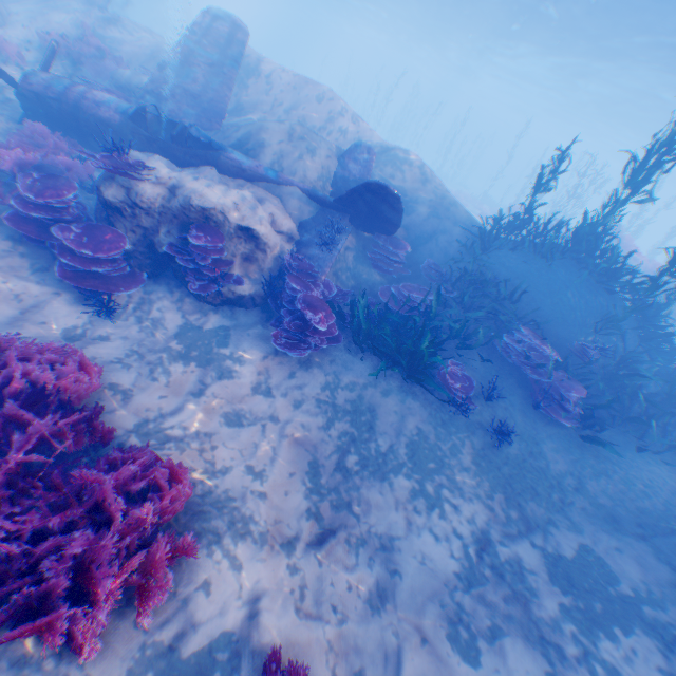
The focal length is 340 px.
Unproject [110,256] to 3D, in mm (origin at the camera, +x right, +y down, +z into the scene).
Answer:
(-4304, -1548, 6391)

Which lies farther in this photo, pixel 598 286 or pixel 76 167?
pixel 598 286

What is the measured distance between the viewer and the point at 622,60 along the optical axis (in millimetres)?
24016

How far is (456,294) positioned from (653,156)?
222 inches

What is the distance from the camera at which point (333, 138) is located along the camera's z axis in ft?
43.3

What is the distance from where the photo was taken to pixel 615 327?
27.3 feet

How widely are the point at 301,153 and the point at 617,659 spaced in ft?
37.2

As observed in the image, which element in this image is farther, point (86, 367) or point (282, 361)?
point (282, 361)

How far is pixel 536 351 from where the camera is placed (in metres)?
8.12

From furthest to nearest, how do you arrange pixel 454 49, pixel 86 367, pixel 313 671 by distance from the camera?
1. pixel 454 49
2. pixel 86 367
3. pixel 313 671

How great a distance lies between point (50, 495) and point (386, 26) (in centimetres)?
6300

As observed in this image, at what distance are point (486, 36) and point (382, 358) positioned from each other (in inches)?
1580

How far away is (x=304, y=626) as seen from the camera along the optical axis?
3.84 m

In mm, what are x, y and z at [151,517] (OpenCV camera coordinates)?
(-2029, 1948, 3678)

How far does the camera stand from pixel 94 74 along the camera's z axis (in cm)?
1338

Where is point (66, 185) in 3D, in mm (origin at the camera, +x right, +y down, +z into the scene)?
(-5353, -3004, 6652)

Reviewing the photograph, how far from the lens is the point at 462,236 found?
10.8 m

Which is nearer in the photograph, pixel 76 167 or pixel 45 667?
pixel 45 667

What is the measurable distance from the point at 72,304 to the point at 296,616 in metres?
6.44

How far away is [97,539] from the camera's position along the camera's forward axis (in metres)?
3.25

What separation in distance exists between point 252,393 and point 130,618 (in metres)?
3.82

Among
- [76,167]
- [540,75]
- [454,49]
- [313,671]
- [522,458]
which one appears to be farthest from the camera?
[454,49]

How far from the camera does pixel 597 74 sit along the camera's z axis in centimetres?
2827
